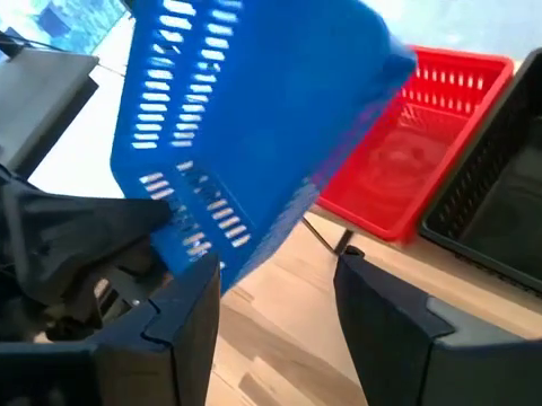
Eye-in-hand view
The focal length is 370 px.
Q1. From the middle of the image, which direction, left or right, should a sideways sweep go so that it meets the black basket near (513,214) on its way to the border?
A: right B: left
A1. A

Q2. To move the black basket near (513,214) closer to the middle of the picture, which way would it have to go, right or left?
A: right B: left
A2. B

